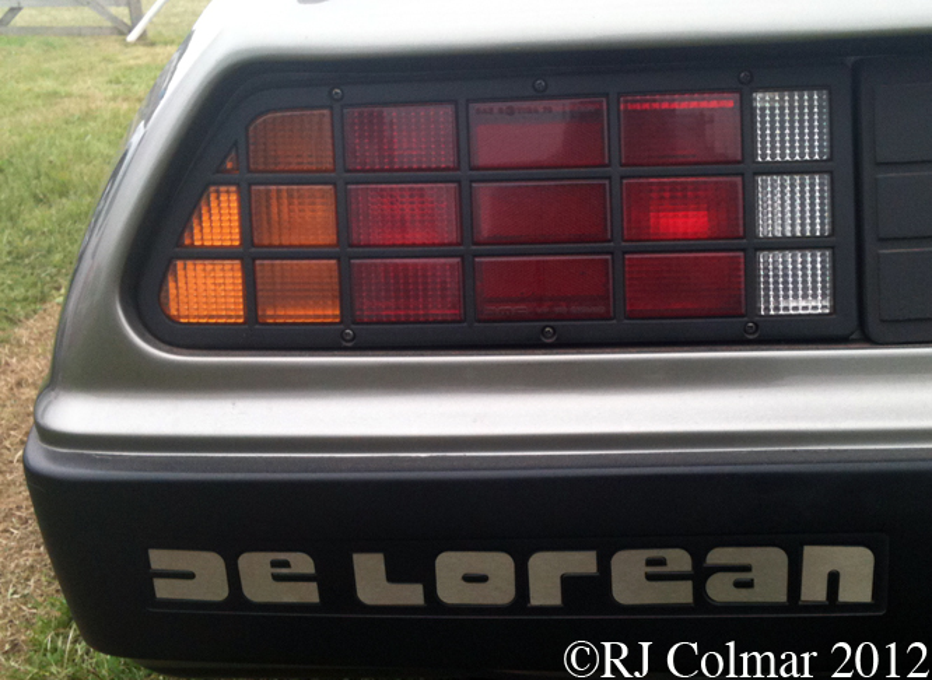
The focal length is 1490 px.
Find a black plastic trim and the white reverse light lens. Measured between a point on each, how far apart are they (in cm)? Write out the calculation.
Black plastic trim: at (466, 249), depth ≈ 114.2 cm
White reverse light lens: at (791, 125), depth ≈ 111.9 cm
Gap across the image ≈ 26.1 cm
Depth gap = 114.2 − 111.9 = 2.3 cm
Straight-line distance = √(gap across the image² + depth gap²) = √(26.1² + 2.3²) = 26.2 cm
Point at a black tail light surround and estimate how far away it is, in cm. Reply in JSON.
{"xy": [514, 210], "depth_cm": 113.4}
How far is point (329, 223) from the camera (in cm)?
114.1
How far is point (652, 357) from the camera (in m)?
1.13
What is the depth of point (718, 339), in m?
1.15
